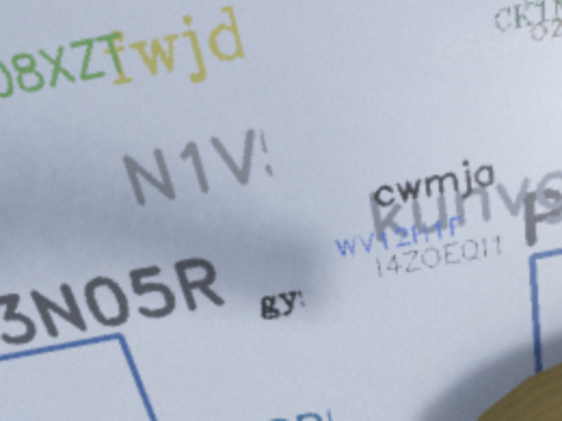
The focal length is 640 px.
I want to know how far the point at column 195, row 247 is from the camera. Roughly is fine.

0.14 m.

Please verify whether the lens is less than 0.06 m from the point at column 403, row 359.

No.

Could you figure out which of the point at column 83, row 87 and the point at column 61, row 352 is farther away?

The point at column 61, row 352.

